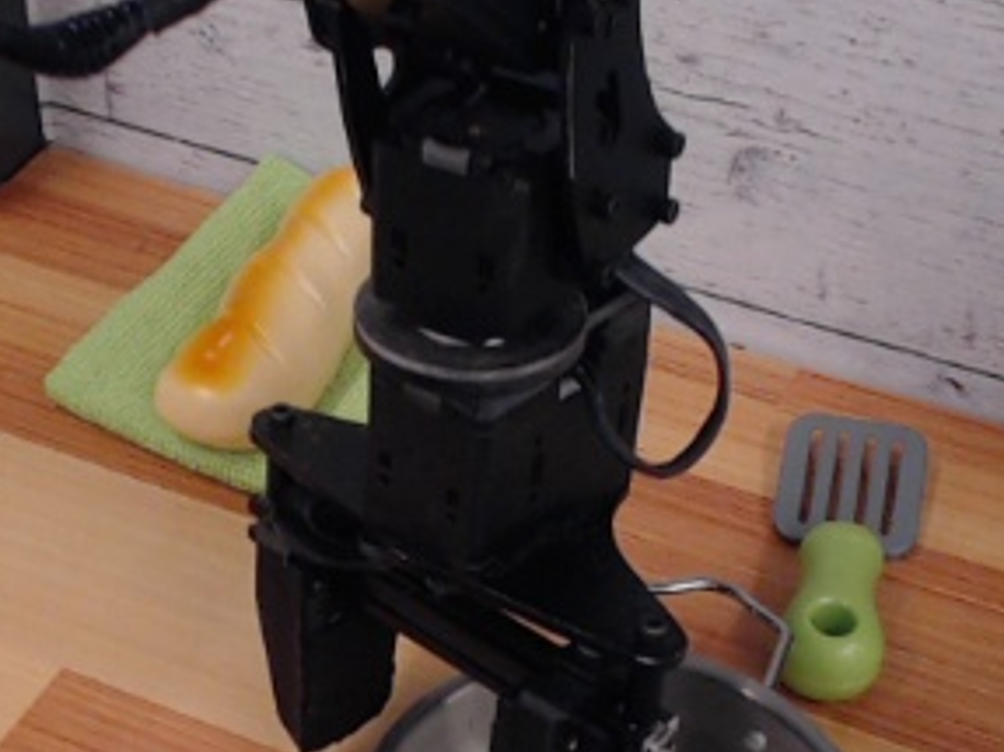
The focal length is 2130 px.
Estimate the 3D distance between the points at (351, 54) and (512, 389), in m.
0.061
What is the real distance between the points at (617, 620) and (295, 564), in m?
0.071
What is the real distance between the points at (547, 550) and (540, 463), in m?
0.017
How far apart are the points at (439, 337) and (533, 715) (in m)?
0.069
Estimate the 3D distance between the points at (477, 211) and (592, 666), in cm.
8.4
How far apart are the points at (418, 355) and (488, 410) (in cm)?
1.7
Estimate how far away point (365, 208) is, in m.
0.362
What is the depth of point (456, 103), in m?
0.343
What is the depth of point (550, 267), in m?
0.350
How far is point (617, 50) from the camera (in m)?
0.325
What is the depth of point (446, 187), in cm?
33.7
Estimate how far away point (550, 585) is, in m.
0.372
